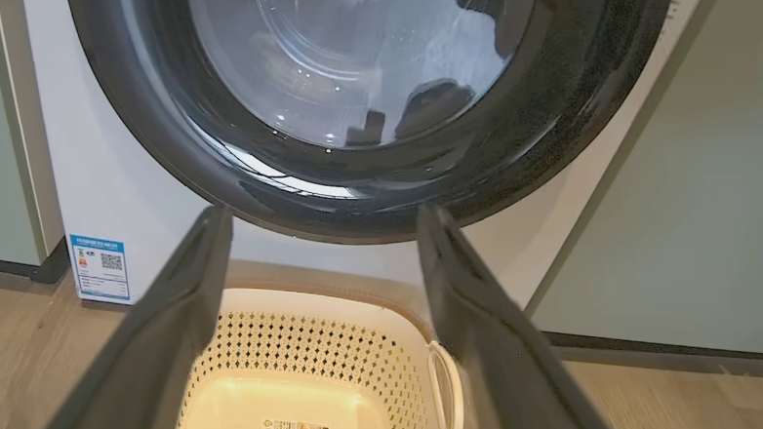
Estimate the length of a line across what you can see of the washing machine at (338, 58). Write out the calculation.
Actual span ≈ 58.3 cm
Opposite edges: (33, 58), (666, 58)
Span in pixels = 666 - 33 = 633 px
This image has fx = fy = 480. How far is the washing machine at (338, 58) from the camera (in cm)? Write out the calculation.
Depth = focal length · actual span / span in pixels = 480 · 58.3 / 633 = 44.2 cm
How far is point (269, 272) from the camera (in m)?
0.593
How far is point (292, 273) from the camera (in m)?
0.593
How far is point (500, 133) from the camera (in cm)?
43.3
